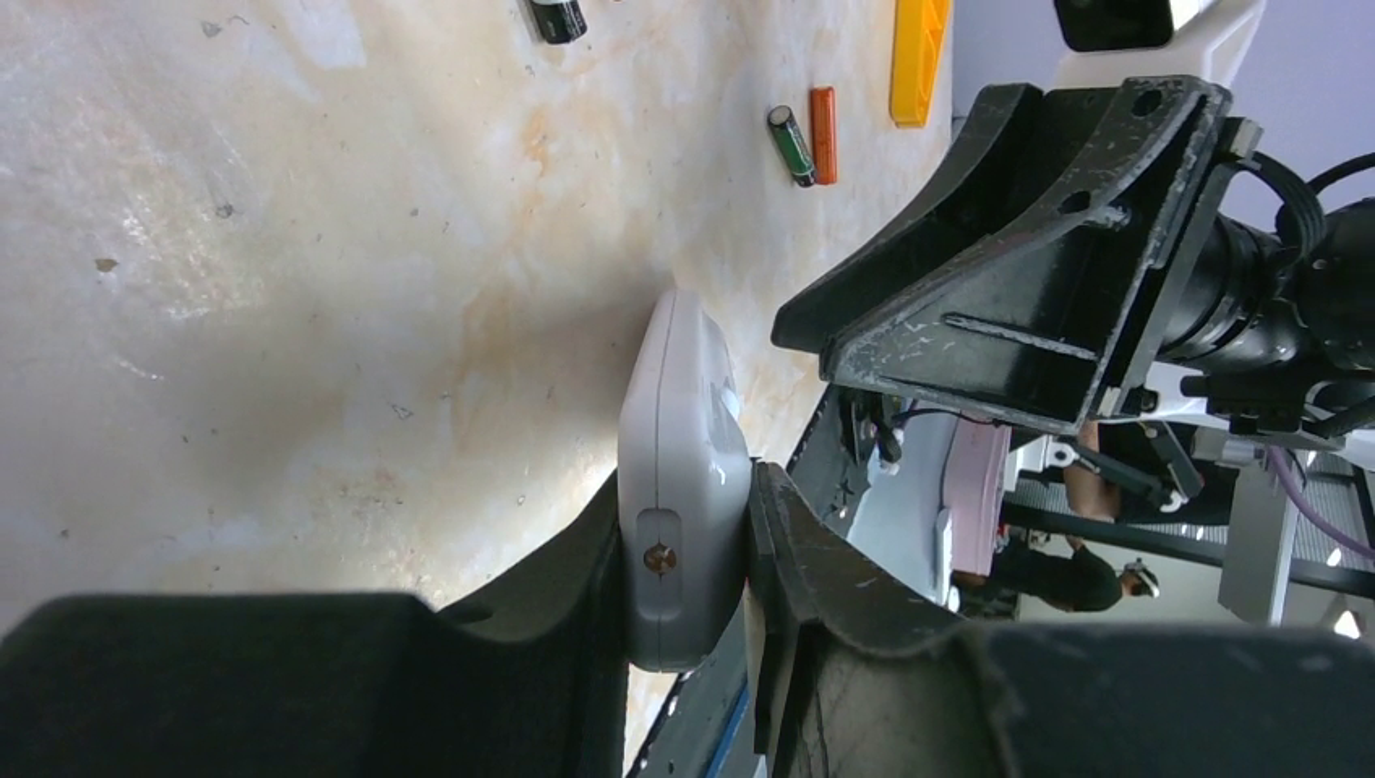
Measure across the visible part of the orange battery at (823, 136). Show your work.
True size ≈ 4.2 cm
Edge pixels: (821, 88), (825, 183)
Size in the image = sqrt((825 - 821)^2 + (183 - 88)^2) = 95 px
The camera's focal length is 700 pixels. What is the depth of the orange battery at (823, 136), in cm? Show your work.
Depth = focal length * true size / size in the image = 700 * 4.2 / 95 = 30.9 cm
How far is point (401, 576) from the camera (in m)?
0.149
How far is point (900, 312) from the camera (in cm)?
18.9
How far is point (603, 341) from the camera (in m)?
0.203
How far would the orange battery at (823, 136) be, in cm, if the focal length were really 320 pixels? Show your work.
Depth = focal length * true size / size in the image = 320 * 4.2 / 95 = 14.1 cm
